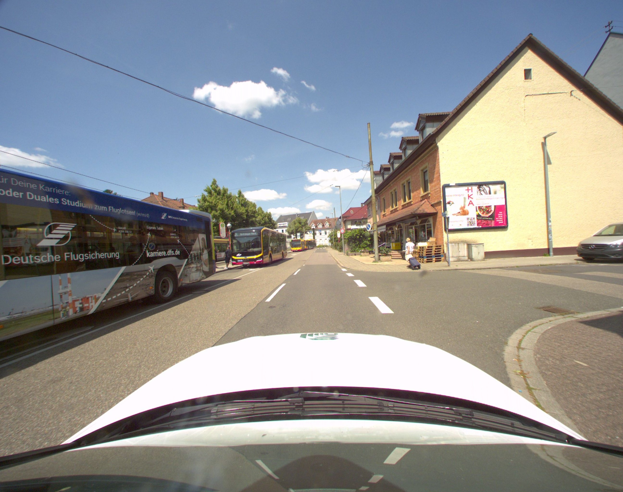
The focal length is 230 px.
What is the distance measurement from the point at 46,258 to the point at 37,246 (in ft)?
3.08

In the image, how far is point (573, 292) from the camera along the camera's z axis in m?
6.03

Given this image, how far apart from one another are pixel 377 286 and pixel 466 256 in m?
9.05

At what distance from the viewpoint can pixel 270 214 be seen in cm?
7202

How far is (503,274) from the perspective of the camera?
8987mm

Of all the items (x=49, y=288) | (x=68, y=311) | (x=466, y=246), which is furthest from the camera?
(x=466, y=246)

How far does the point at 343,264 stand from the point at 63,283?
566 inches

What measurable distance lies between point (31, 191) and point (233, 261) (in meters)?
14.4

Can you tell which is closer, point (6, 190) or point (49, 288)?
point (6, 190)

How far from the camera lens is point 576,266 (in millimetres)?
10218

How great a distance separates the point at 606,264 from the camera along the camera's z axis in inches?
396

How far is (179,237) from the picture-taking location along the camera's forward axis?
7.81 m

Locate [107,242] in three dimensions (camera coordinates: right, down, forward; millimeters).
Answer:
(-5393, -46, 6044)

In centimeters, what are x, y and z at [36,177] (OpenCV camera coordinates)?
(-472, -112, 393)

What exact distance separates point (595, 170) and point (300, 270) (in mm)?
18879

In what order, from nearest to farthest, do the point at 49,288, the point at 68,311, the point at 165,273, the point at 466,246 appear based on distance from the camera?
the point at 49,288 < the point at 68,311 < the point at 165,273 < the point at 466,246

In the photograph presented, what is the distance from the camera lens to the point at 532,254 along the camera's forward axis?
14.1m

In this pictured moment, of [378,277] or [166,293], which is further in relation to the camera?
[378,277]

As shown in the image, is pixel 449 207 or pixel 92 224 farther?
pixel 449 207

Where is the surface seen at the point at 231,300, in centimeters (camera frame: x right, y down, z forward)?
(-244, 157, 669)

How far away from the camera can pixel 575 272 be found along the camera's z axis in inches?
349

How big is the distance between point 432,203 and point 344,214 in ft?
163

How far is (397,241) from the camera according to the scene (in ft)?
68.8
